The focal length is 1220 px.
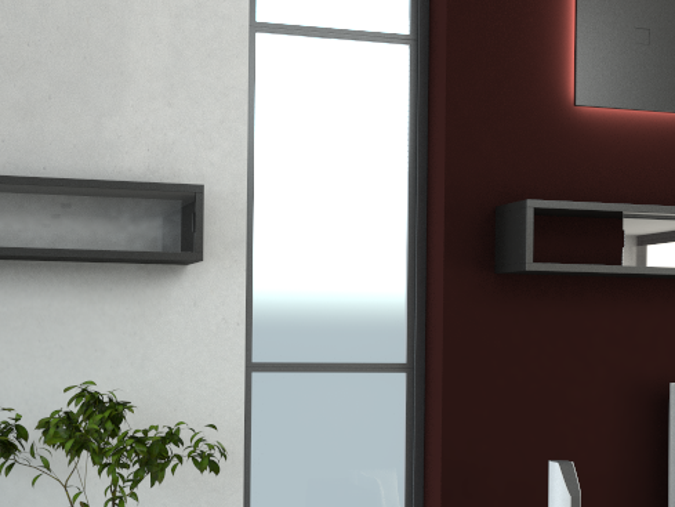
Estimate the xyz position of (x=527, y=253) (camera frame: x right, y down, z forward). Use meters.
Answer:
(0.81, 0.00, 5.24)

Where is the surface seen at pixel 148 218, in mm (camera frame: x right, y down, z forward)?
(-734, -133, 4747)

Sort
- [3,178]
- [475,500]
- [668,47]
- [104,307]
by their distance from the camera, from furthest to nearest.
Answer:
[668,47] → [475,500] → [104,307] → [3,178]

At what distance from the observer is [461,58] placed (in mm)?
5536

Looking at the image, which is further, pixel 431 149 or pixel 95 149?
pixel 431 149

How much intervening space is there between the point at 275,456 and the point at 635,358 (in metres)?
1.74

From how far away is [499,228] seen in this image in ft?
18.1

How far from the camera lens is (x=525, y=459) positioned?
18.1 ft

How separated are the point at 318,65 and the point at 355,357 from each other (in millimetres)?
1316

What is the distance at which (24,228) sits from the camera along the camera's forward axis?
15.1 feet

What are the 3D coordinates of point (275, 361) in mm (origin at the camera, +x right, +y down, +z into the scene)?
(-276, 478, 5406)

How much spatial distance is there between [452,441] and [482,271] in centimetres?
77

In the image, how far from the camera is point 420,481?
5570 millimetres

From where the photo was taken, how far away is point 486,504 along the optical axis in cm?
545

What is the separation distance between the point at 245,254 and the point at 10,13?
135cm

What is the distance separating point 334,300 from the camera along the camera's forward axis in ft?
18.1

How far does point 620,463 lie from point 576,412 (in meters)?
0.33

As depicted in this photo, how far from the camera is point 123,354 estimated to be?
498cm

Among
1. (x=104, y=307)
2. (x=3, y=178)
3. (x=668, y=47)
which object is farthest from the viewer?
(x=668, y=47)

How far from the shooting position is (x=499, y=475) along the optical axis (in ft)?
18.0

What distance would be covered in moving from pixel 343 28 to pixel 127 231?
152cm

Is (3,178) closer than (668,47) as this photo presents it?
Yes

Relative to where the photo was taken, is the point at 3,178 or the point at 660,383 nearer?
the point at 3,178
